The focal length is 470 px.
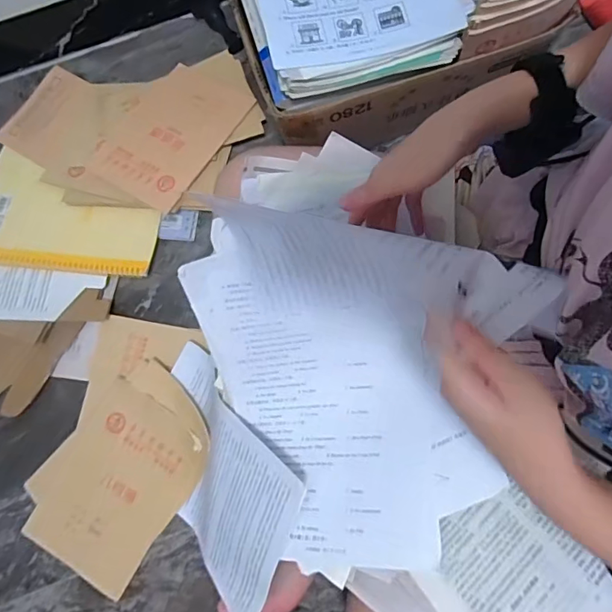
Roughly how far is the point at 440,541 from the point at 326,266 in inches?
10.22

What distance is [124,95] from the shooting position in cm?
66.0

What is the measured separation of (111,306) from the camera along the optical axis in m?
0.654

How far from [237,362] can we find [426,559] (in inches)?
9.95

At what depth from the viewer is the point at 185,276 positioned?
51.0 cm

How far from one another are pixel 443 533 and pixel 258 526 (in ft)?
0.617

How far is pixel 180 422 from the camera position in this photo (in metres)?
0.629

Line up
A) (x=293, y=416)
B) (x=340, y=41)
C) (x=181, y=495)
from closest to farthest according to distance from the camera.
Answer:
1. (x=340, y=41)
2. (x=293, y=416)
3. (x=181, y=495)

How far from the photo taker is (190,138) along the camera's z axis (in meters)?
0.637

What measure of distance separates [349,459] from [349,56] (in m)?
0.412

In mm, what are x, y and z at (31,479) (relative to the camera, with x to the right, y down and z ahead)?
(-336, 205, 663)

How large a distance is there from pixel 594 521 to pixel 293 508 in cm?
28.3

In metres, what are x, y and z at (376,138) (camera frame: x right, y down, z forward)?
(0.099, -0.236, 0.619)

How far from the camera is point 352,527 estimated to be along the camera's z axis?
0.478m

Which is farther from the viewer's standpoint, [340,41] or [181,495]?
[181,495]

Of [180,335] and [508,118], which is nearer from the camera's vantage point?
[508,118]

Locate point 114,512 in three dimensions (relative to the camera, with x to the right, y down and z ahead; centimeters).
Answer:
(-22.7, 24.0, 64.7)

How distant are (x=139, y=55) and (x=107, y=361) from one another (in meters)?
0.454

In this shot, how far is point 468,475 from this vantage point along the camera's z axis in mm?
444

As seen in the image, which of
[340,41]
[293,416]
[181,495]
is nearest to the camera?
[340,41]

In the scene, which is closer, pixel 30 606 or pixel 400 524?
pixel 400 524

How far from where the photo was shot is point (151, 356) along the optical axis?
64.5 centimetres

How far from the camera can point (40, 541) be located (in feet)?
2.163
